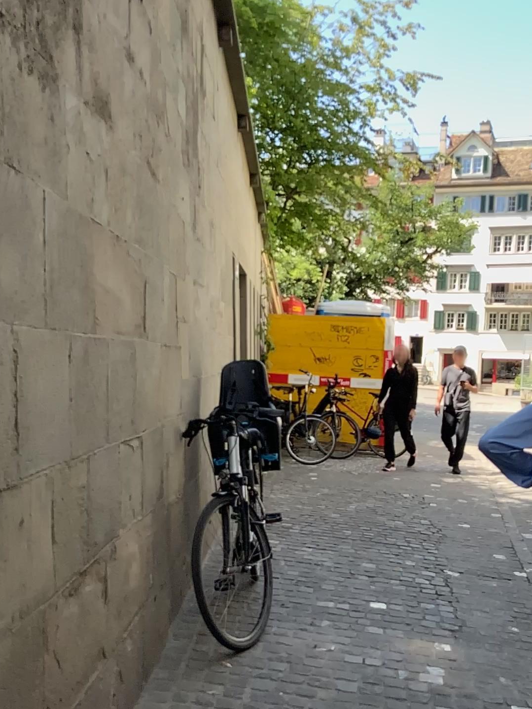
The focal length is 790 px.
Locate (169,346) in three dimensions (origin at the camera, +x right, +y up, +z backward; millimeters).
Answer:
(-461, 36, -3774)

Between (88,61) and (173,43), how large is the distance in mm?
1712

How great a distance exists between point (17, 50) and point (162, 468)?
2.15m

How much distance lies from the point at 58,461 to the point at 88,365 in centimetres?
38

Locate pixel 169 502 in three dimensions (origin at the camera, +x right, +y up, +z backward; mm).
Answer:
(-484, -741, -3924)

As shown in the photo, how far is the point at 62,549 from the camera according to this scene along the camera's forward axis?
6.83ft

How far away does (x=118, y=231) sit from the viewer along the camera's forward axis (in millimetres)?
2723

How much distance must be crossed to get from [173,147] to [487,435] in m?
2.50

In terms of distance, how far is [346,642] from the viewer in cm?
366

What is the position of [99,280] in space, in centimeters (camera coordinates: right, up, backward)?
(-52, 23, -248)

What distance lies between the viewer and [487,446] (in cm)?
208

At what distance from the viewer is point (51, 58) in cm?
208

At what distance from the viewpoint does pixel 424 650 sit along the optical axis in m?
3.64

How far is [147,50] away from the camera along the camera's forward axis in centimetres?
328

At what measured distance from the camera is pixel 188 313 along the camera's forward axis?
447cm

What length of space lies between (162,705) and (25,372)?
1595mm

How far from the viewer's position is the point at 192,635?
3.59 m

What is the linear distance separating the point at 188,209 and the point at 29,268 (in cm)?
273

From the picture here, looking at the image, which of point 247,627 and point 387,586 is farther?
point 387,586
